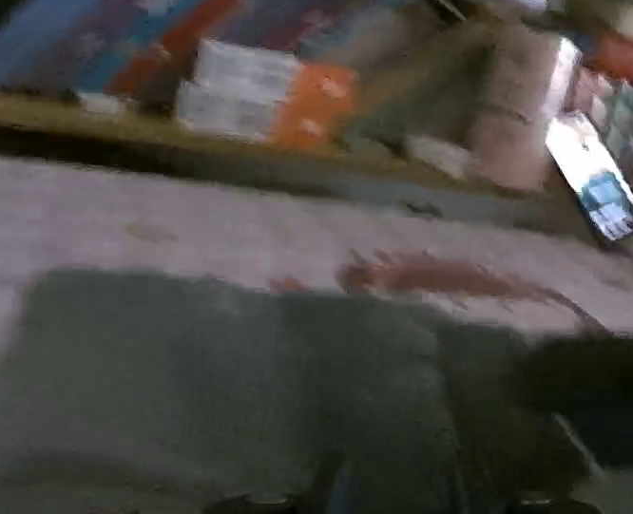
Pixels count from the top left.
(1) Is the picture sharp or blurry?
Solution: Blurry, with soft edges throughout.
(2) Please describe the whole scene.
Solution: A blurry, tilted view shows a pale surface with a reddish-brown mark or pattern on it and a large dark grey-green area in front. Behind it, a light brown ledge or shelf holds various items, including a white and orange box-like object and some colourful things at the upper left. A bright, screen-like object is at the right edge.
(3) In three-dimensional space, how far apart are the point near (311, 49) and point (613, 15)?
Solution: 369 millimeters
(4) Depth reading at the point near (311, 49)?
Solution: 703 millimeters
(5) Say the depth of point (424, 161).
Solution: 725 millimeters
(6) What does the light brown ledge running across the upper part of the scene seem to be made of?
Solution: It looks like it is made of wood, or something with a wood-like finish.
